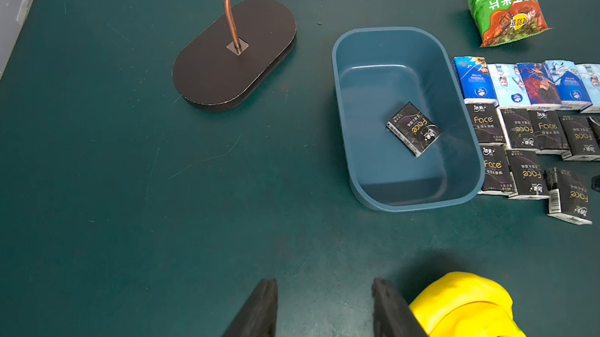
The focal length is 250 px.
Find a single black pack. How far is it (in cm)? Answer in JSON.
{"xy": [569, 196], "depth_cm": 32.7}
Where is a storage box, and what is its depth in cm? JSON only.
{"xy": [389, 30], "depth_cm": 34.9}
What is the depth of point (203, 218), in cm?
30.5
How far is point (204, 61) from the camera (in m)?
0.36
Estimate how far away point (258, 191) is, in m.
0.32
